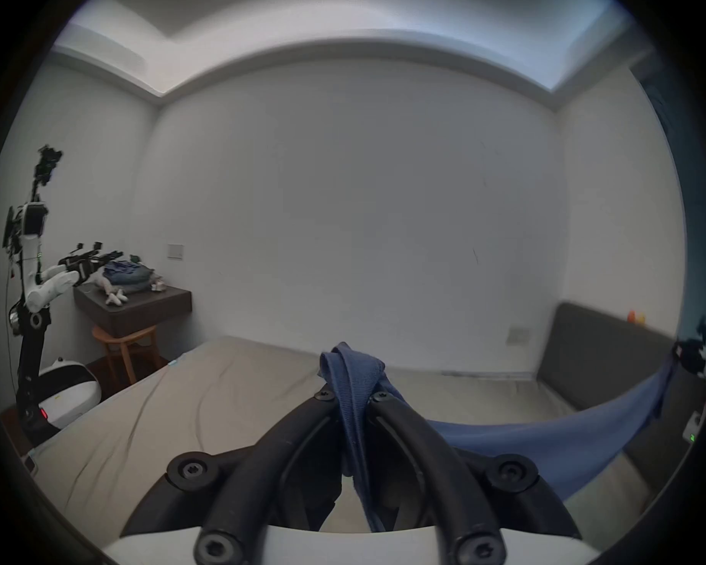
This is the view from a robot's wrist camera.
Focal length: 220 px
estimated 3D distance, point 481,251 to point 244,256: 119.8 centimeters
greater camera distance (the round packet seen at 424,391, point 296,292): no round packet in view
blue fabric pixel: 353,389
